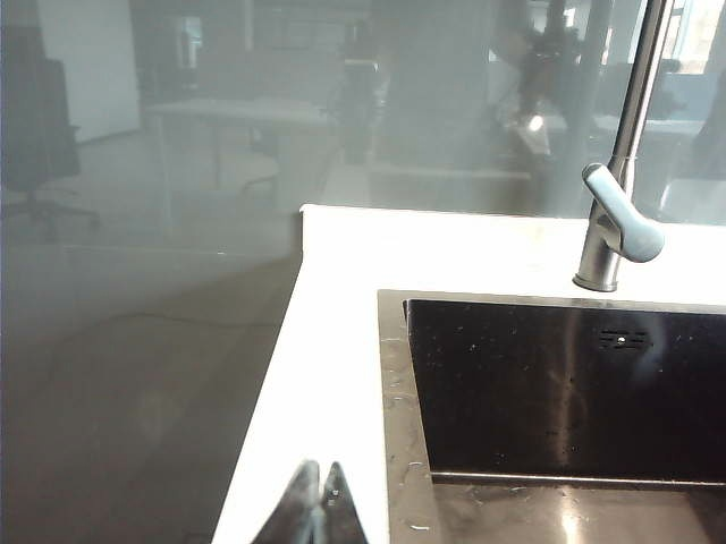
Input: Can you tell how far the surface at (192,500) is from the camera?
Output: approx. 0.779 metres
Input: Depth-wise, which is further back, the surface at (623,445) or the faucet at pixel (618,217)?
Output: the surface at (623,445)
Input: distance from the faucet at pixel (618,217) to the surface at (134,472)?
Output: approx. 0.727 metres
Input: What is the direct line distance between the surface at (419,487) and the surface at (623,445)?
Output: approx. 0.398 metres
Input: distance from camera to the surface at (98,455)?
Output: approx. 0.745 metres
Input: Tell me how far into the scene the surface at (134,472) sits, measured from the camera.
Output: approx. 0.758 metres
